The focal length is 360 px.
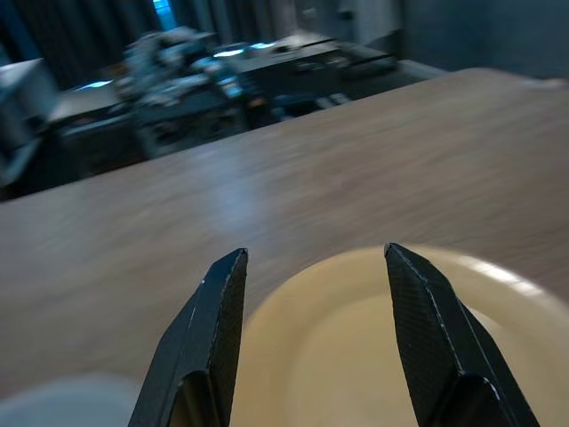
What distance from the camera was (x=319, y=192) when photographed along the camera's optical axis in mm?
366

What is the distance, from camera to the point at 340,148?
0.43 metres

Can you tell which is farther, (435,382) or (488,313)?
(488,313)

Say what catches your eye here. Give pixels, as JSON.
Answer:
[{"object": "plate", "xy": [373, 338]}]

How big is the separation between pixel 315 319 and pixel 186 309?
0.517 feet

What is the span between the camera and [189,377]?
0.211 ft

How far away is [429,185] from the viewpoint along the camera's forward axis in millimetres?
346

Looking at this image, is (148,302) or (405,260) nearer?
(405,260)

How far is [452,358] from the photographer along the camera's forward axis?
0.07 meters

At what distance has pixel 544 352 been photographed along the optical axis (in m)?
0.19

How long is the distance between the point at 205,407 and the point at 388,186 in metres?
0.32

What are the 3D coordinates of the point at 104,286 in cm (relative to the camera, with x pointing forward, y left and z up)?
(30.5, 15.2, -6.1)

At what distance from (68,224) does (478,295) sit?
392 millimetres

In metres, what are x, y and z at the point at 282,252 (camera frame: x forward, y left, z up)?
(0.303, 0.003, -0.031)

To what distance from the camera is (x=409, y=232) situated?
29.8 centimetres

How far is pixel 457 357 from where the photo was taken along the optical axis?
2.64 inches

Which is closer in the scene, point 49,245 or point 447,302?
point 447,302

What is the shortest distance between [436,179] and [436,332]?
30.6 centimetres
